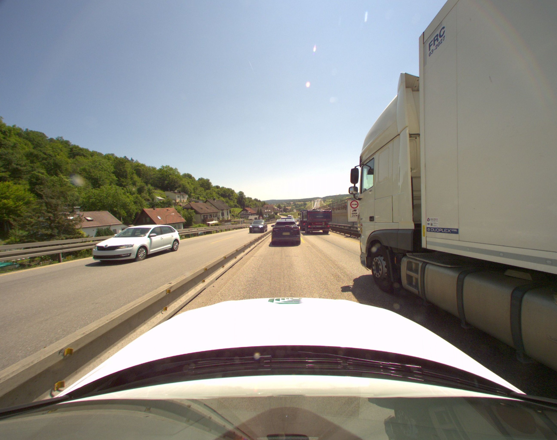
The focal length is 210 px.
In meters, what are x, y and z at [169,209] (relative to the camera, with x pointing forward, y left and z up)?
(63.28, 34.43, 2.73)

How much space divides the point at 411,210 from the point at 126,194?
72.5 m

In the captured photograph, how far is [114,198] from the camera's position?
55.6 m

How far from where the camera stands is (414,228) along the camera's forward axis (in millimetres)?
3130

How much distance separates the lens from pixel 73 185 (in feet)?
197

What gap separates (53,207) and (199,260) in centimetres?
3541

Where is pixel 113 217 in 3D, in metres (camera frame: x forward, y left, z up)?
(46.24, 37.52, 0.28)

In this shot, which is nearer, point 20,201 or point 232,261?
point 232,261

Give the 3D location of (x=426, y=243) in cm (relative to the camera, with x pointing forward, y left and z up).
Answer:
(294, -204, -35)

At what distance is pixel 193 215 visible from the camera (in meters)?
71.6

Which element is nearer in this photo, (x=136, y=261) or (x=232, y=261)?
(x=232, y=261)

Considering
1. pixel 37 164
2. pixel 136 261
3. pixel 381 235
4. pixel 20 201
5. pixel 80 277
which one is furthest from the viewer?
pixel 37 164

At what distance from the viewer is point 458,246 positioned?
7.47ft

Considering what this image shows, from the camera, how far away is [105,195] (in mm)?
52882

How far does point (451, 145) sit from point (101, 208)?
232 ft

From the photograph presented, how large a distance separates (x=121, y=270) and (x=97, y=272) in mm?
685

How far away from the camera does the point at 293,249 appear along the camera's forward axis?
11061 millimetres

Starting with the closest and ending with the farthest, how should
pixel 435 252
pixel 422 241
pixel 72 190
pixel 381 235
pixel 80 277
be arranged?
pixel 435 252
pixel 422 241
pixel 381 235
pixel 80 277
pixel 72 190

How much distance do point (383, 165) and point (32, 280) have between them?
9750 millimetres

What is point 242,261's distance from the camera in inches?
312

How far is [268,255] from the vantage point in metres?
9.27

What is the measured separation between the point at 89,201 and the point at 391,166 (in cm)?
7794
